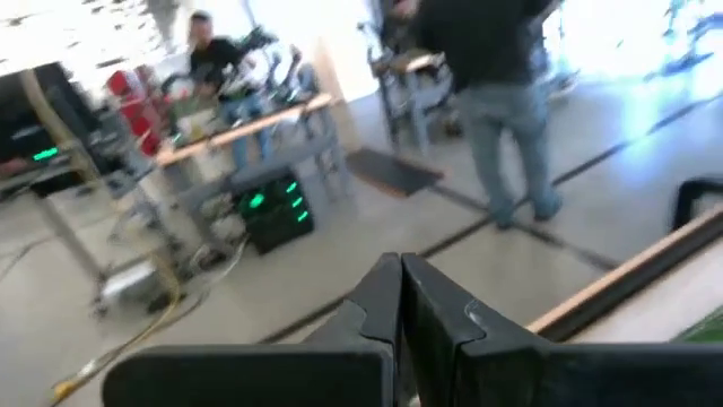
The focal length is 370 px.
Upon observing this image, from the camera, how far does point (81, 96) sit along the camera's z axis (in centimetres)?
231.6

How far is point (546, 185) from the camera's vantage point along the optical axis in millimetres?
2051

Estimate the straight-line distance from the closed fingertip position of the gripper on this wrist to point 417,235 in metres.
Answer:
2.288

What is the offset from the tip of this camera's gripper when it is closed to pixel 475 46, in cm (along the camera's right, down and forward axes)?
(46.5, -71.3, 146.1)

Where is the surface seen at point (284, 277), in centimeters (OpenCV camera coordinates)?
(-52.4, 45.2, 237.4)

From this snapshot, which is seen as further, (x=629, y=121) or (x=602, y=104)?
(x=602, y=104)

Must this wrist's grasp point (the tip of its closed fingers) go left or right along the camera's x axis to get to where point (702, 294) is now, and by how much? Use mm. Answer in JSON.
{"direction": "right", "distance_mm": 408}

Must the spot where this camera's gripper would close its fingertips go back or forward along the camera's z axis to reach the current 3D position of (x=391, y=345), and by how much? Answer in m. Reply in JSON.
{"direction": "back", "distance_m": 0.050}

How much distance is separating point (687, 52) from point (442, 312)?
519.7cm

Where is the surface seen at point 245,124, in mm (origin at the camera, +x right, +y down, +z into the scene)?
(-863, -599, 2641)

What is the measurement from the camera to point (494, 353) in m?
0.047

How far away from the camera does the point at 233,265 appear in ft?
8.930

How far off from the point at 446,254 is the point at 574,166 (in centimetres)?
126.2

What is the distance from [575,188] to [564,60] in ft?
9.194

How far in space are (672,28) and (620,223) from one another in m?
3.203

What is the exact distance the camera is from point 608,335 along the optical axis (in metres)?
0.435

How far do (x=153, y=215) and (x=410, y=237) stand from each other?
204.2 cm

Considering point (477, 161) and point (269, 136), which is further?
point (269, 136)

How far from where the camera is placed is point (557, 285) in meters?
1.671

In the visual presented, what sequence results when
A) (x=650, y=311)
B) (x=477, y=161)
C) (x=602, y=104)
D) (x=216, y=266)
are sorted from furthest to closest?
(x=602, y=104) > (x=216, y=266) > (x=477, y=161) > (x=650, y=311)

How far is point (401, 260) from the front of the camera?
9.9 cm

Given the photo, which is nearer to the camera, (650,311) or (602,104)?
(650,311)

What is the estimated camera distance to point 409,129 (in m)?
4.078

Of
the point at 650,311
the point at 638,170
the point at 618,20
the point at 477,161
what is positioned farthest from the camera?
the point at 618,20

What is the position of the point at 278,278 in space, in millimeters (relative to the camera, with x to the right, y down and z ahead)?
(-565, 463, 2391)

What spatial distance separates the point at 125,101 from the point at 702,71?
518.7 centimetres

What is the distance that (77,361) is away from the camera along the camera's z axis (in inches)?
84.00
